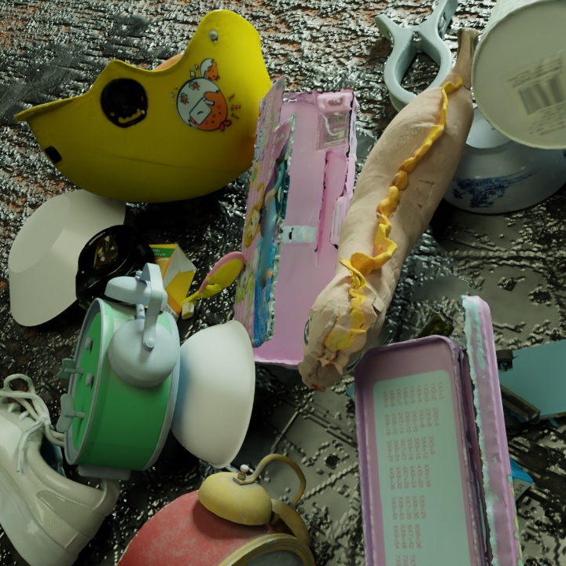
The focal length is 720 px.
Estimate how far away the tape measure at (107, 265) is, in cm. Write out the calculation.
Edge pixels: (76, 298), (148, 244)
Real span across the line of sight ≈ 8.0 cm
Span in the image = √((148 - 76)² + (298 - 244)²) = 90 px
Depth = focal length · real span / span in the image = 720 · 8.0 / 90 = 64.0 cm
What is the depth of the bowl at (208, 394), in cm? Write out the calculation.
Edge pixels: (233, 319), (216, 468)
Real span across the line of sight ≈ 11.1 cm
Span in the image = √((233 - 216)² + (468 - 319)²) = 150 px
Depth = focal length · real span / span in the image = 720 · 11.1 / 150 = 53.3 cm
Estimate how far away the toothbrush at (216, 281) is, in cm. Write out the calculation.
Edge pixels: (242, 253), (182, 319)
Real span across the line of sight ≈ 7.4 cm
Span in the image = √((242 - 182)² + (319 - 253)²) = 89 px
Depth = focal length · real span / span in the image = 720 · 7.4 / 89 = 59.9 cm
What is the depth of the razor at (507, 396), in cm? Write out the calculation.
Edge pixels: (424, 325), (539, 419)
Real span across the line of sight ≈ 9.9 cm
Span in the image = √((539 - 424)² + (419 - 325)²) = 149 px
Depth = focal length · real span / span in the image = 720 · 9.9 / 149 = 47.8 cm
